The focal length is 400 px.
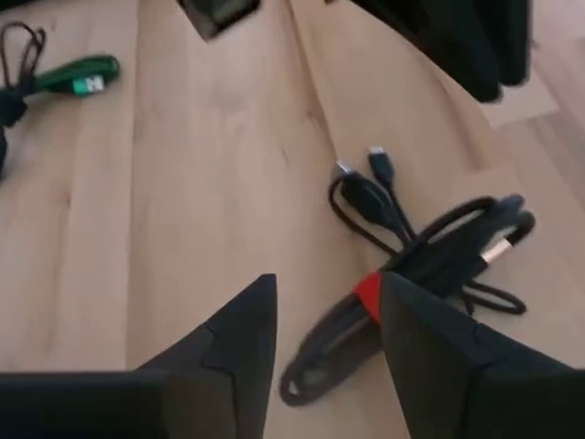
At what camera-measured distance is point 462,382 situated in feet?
0.211

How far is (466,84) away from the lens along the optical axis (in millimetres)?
157

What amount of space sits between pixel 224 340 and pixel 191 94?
0.270 metres

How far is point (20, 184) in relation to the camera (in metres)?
0.293

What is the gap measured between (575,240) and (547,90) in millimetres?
101

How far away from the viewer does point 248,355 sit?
6.3cm

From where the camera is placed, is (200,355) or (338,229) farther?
(338,229)

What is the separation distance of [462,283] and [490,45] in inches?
3.64

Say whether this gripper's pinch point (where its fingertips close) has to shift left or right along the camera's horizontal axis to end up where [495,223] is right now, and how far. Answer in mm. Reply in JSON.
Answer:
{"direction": "right", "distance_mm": 72}

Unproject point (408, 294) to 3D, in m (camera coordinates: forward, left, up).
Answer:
(0.090, -0.027, -0.017)

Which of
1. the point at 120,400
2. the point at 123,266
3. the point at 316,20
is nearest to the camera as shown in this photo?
the point at 120,400

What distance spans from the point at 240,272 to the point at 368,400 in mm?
94

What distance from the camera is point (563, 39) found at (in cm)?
25.5

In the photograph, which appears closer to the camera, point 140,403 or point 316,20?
point 140,403

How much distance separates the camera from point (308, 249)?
221mm

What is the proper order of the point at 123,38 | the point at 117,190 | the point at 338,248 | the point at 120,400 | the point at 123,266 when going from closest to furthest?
the point at 120,400 → the point at 338,248 → the point at 123,266 → the point at 117,190 → the point at 123,38

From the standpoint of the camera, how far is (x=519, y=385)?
52mm

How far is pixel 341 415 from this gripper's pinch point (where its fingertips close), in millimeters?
100

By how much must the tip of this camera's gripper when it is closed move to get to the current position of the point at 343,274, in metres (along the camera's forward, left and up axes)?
(0.101, -0.016, -0.010)

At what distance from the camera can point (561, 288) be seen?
186 millimetres

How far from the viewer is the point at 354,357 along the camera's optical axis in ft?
0.548

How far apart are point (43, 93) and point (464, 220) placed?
0.354 metres

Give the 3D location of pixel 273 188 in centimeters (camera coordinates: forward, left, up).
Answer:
(24.5, 1.2, 1.9)

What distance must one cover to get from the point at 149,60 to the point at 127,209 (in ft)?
0.477

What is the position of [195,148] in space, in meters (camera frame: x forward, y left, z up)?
(0.275, 0.067, 0.049)

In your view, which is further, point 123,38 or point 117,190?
point 123,38

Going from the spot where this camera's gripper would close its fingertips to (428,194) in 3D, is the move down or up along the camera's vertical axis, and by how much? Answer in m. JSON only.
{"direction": "up", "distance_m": 0.033}
